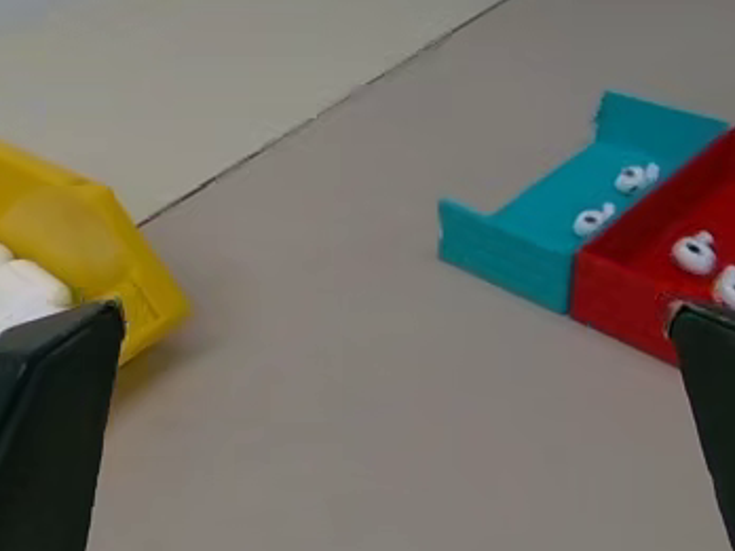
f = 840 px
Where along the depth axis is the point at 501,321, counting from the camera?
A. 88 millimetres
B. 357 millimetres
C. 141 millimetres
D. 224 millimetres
B

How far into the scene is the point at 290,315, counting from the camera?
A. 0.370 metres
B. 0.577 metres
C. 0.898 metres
A

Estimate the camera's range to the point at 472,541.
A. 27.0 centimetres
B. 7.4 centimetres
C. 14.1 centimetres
A

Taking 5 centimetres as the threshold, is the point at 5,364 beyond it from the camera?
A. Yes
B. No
A

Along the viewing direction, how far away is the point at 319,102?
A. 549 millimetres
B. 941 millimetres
A

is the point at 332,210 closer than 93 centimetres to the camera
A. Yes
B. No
A

